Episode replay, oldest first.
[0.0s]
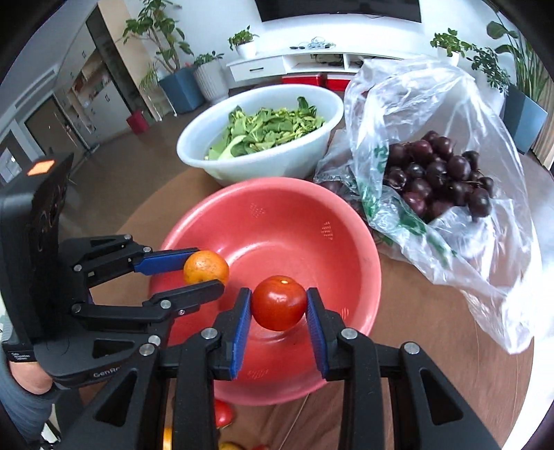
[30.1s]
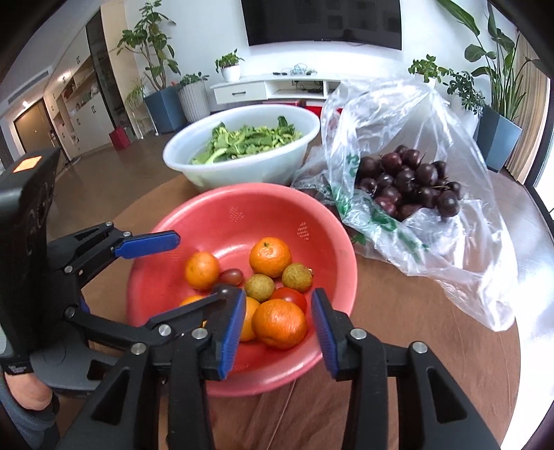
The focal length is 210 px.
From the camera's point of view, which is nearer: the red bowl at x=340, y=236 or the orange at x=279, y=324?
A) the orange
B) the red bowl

A

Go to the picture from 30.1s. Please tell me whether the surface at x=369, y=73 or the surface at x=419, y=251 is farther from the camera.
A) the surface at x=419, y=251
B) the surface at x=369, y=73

B

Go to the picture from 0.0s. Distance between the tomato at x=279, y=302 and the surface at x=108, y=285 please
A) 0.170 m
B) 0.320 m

B

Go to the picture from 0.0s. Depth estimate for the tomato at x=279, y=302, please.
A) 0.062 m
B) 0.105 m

B

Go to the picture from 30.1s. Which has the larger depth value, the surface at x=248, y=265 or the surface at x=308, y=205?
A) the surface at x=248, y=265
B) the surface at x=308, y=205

A

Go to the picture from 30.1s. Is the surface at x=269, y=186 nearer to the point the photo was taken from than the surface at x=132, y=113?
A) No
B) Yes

B

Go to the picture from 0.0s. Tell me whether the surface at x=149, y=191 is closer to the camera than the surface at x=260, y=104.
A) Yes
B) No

B

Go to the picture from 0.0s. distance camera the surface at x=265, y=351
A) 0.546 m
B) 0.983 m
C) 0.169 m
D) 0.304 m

C

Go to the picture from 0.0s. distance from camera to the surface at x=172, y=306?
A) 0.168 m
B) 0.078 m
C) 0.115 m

C

